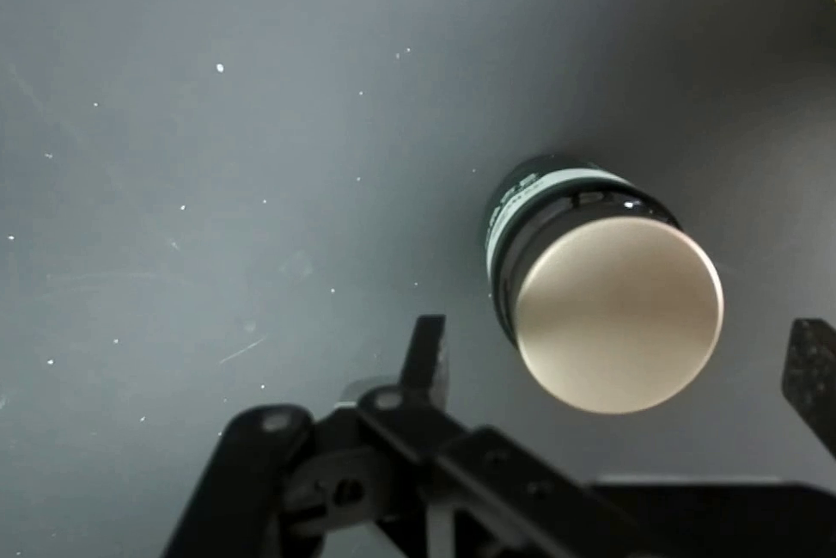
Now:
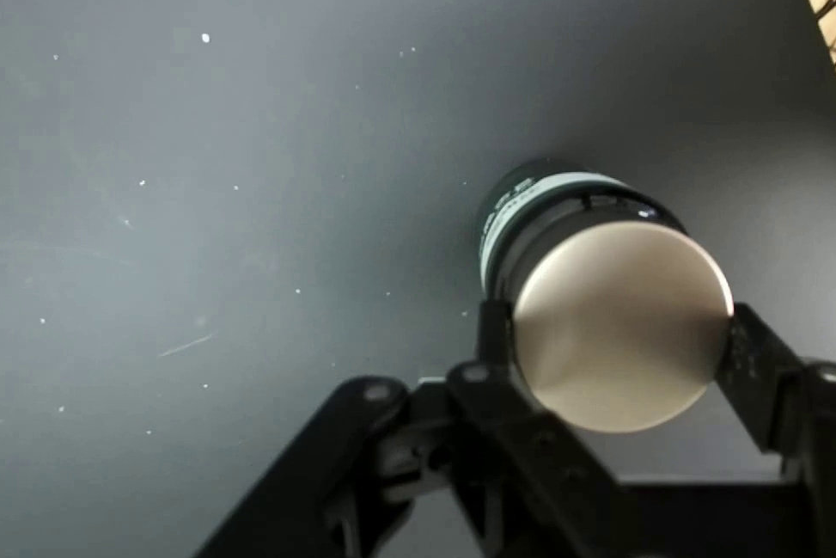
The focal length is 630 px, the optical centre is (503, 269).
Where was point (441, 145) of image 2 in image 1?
[448, 137]
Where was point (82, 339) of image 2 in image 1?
[151, 354]
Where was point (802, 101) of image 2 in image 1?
[807, 43]
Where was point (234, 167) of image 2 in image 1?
[261, 182]
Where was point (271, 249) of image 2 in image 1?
[304, 255]
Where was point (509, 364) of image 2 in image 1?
on the gripper
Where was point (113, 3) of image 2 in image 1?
[138, 49]
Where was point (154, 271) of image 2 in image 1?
[204, 286]
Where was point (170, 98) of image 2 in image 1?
[198, 127]
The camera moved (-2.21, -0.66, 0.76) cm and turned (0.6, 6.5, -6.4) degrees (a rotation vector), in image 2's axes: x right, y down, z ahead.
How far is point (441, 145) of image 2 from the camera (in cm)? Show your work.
In image 1: (448, 137)
Lens distortion: small
With the camera's turn undone = (448, 137) rotated by (-0.6, -6.5, 6.4) degrees = (390, 133)
Parallax in x = 390 − 441 = -51 px
Pixels from centre = 390 − 503 = -113 px
Depth = (focal length × move right − pixels from centre × move ahead) / parallax = (630 × (-2.21) − (-113) × 0.76) / (-51) = (-1392.3 − (-85.88)) / (-51) = -1306.42 / (-51) = 25.6 cm
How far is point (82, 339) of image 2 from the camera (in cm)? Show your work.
In image 1: (151, 354)
Lens distortion: small
With the camera's turn undone = (151, 354) rotated by (-0.6, -6.5, 6.4) degrees = (42, 320)
Parallax in x = 42 − 82 = -40 px
Pixels from centre = 42 − 503 = -461 px
Depth = (focal length × move right − pixels from centre × move ahead) / parallax = (630 × (-2.21) − (-461) × 0.76) / (-40) = (-1392.3 − (-350.36)) / (-40) = -1041.94 / (-40) = 26.0 cm
